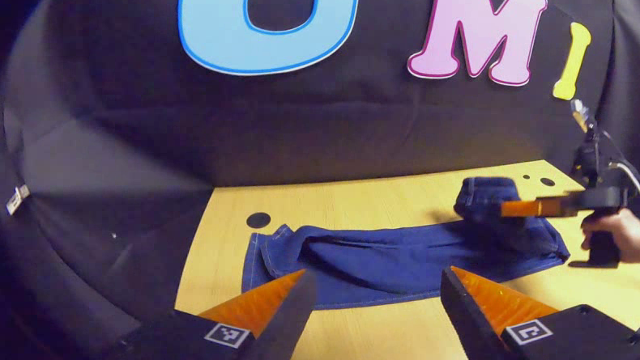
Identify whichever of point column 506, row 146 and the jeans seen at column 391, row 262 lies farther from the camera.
point column 506, row 146
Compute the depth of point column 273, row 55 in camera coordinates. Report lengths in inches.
14.1 inches
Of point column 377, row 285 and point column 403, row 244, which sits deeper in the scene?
point column 403, row 244
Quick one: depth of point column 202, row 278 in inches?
17.8 inches
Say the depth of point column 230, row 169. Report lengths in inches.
23.1 inches
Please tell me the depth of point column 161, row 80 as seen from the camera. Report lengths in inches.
14.4 inches
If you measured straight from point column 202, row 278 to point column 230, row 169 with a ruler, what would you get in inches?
11.2 inches
